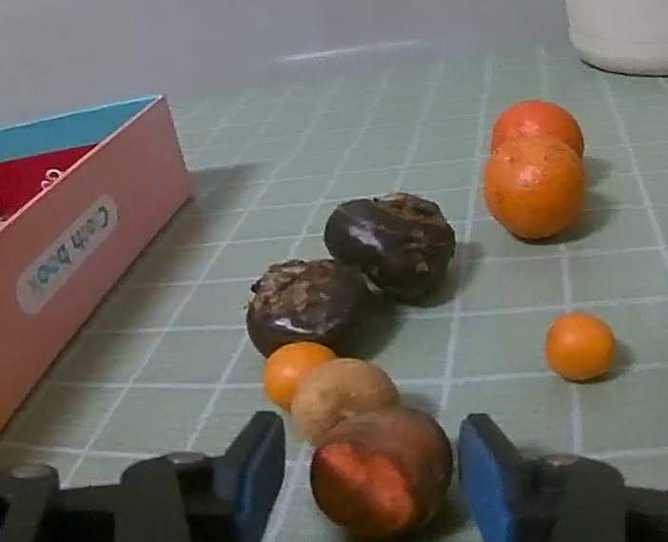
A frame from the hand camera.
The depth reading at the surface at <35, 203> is 10.4 inches.
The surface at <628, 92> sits 15.6 inches from the camera.
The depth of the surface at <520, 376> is 8.1 inches.
